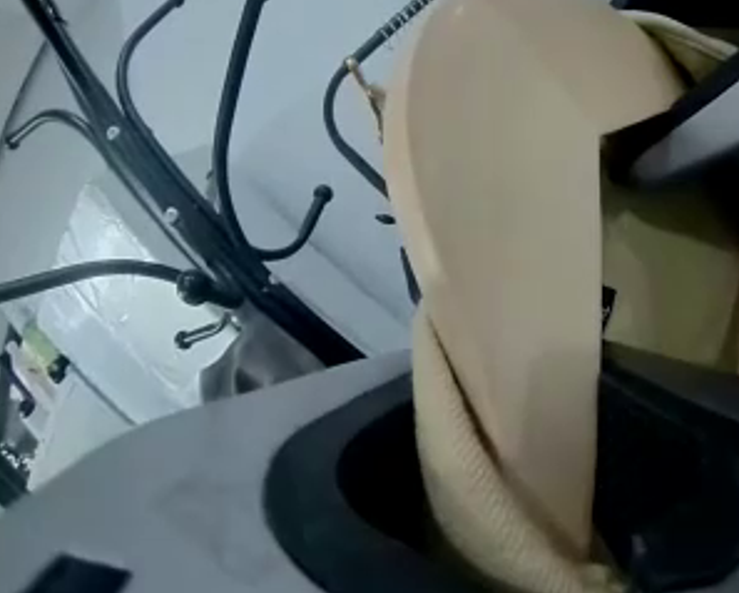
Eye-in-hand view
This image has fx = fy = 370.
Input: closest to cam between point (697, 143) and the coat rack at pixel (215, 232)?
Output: point (697, 143)
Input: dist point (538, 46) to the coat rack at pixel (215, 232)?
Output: 318 mm
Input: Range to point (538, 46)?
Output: 72 mm
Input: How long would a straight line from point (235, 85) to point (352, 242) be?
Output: 711 mm
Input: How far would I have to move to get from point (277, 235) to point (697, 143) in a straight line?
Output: 858 mm
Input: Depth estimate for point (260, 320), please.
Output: 345 mm
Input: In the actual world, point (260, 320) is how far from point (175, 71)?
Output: 923 mm
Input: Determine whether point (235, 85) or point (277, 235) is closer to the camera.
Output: point (235, 85)
